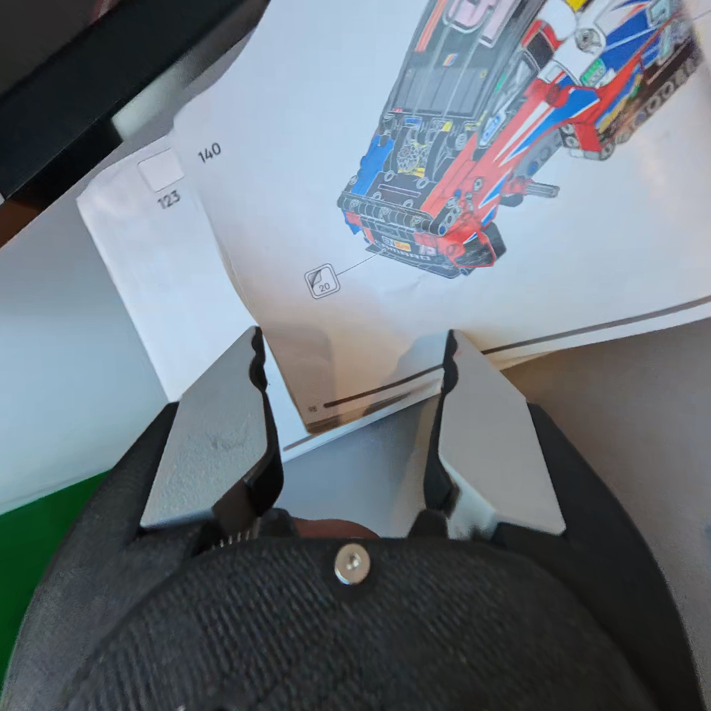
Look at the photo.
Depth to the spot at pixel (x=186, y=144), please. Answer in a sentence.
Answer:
It's about 17.0 centimetres away.
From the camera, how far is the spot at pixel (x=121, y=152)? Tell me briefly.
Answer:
About 17.6 centimetres.
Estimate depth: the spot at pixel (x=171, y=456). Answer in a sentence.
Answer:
It's 7.2 centimetres away.
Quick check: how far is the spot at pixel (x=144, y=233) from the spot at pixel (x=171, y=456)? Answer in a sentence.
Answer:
They're about 16.4 centimetres apart.
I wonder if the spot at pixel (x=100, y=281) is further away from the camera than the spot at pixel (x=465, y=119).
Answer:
yep
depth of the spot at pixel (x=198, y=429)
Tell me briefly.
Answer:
Somewhere near 7.9 centimetres.
